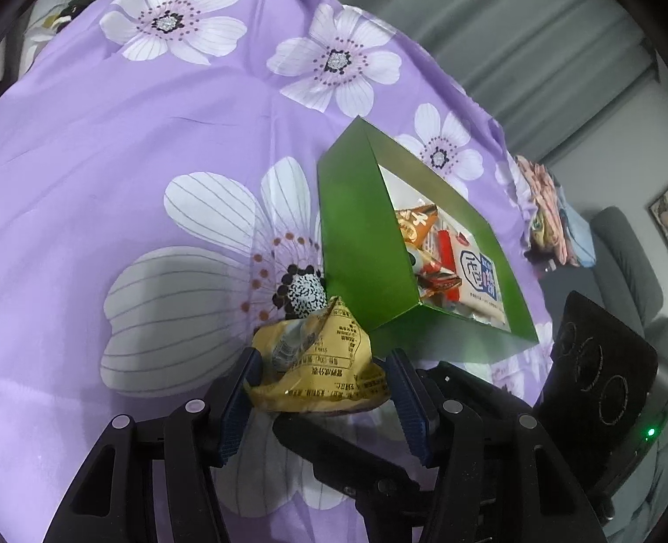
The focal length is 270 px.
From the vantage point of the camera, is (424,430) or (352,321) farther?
(352,321)

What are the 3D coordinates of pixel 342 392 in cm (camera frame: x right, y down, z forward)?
(0.4, 4.6, 9.6)

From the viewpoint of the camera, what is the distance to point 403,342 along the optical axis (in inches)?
6.24

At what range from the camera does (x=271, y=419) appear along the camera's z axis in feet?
0.38

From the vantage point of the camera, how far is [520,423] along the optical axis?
6.0cm

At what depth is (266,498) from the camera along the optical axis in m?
0.09

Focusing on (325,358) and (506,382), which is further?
(506,382)

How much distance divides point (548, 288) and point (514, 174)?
16.61 inches

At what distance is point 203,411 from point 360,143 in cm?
20.7

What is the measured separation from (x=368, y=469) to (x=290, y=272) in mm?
125

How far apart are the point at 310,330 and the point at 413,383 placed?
4.6cm

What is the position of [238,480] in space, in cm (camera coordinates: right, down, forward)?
(-4.2, 9.3, 8.8)

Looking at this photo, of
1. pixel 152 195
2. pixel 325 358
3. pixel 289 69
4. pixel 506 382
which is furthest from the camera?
pixel 289 69

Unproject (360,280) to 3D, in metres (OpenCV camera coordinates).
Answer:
(0.015, 0.005, 0.155)

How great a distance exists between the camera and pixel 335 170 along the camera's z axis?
0.22m

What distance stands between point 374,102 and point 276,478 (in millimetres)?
526

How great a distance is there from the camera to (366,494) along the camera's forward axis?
67 millimetres

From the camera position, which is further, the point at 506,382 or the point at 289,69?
the point at 289,69

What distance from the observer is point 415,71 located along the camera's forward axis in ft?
1.29

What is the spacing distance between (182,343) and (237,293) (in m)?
0.04

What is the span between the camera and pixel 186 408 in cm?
6.9

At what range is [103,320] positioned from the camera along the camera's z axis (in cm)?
8.6

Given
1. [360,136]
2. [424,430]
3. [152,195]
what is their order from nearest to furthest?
1. [424,430]
2. [152,195]
3. [360,136]
